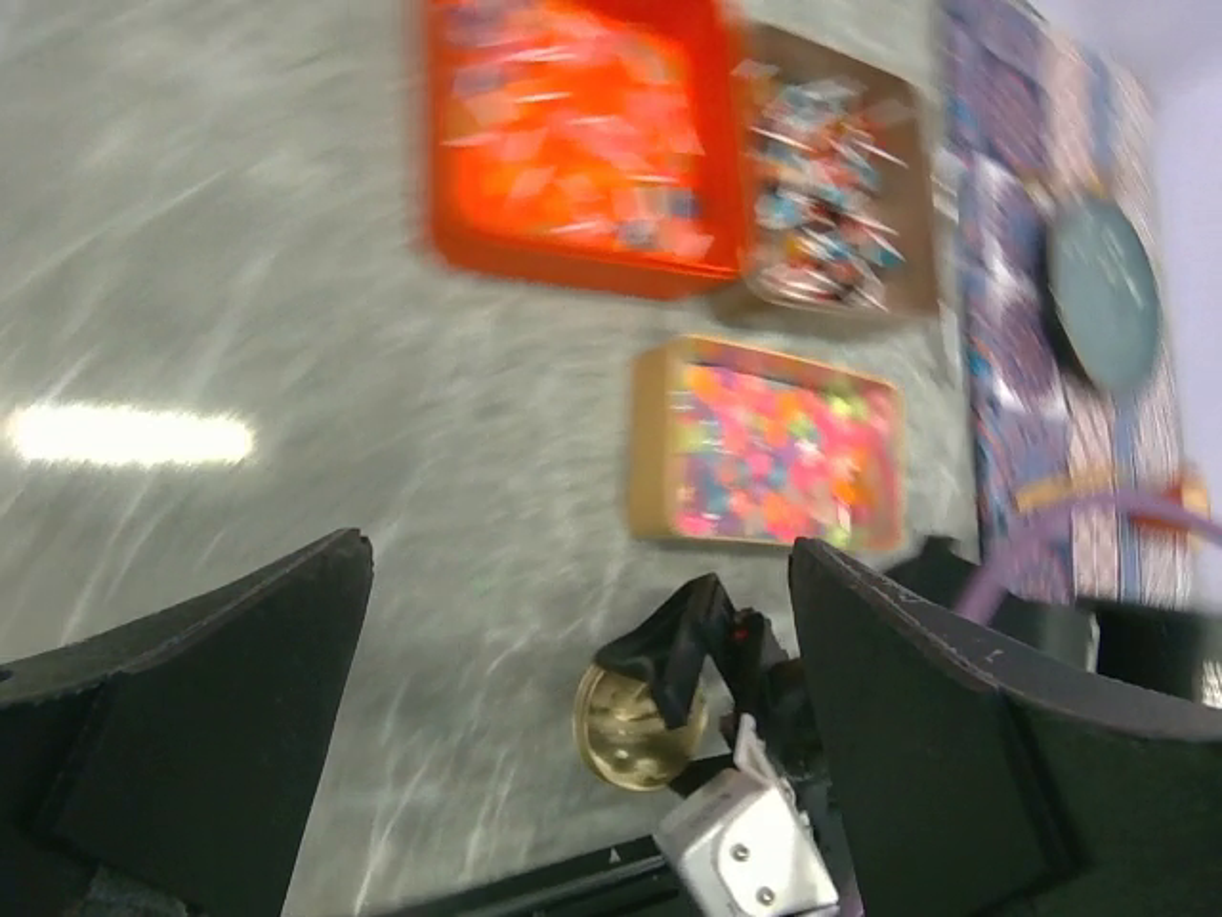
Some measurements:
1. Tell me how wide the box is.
12.6cm
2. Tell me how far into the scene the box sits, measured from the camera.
43.1cm
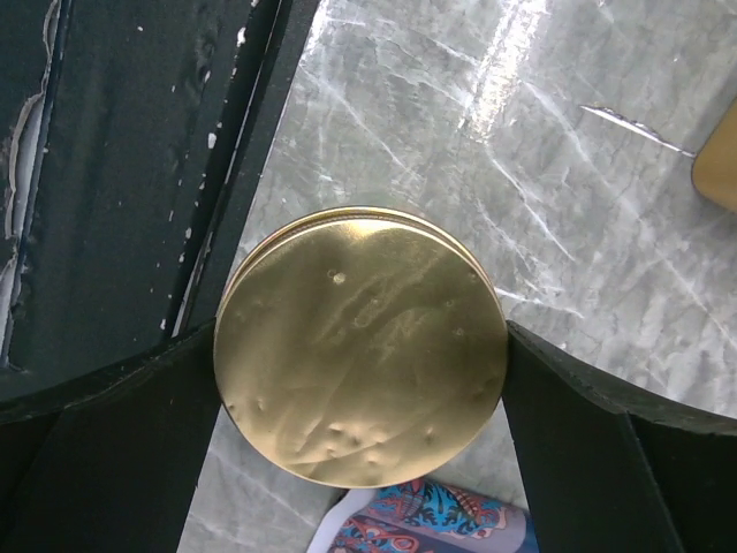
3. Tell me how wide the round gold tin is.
7.5cm
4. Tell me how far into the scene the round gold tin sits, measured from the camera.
11.4cm
